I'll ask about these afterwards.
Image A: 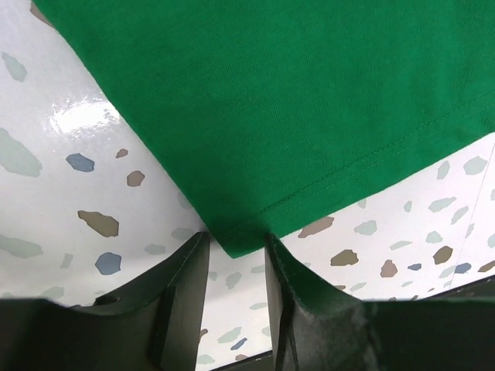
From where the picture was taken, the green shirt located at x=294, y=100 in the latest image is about 12.0cm away.
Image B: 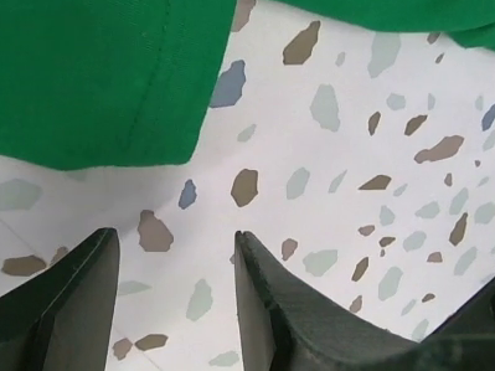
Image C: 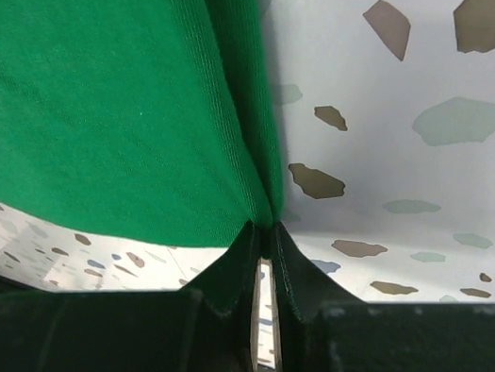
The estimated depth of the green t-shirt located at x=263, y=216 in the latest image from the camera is 13.1cm.
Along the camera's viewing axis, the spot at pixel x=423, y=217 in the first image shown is 17.9cm out.
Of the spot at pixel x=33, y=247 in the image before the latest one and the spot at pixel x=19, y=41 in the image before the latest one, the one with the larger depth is the spot at pixel x=33, y=247 in the image before the latest one.
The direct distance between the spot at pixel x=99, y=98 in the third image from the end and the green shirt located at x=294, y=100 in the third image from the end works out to 7.2cm.
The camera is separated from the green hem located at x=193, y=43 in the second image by 14.4cm.
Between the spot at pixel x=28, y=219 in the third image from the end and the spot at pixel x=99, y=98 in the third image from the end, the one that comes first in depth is the spot at pixel x=99, y=98 in the third image from the end.
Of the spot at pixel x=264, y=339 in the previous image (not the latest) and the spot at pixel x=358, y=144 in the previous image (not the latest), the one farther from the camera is the spot at pixel x=358, y=144 in the previous image (not the latest).
